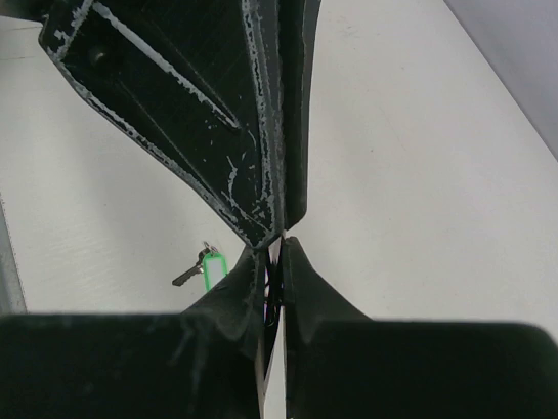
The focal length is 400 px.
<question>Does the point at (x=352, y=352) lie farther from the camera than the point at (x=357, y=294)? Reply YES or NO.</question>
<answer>NO</answer>
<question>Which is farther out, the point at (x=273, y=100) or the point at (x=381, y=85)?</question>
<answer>point at (x=381, y=85)</answer>
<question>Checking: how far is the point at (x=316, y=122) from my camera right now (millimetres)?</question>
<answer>490</answer>
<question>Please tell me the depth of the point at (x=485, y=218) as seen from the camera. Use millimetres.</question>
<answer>507</answer>
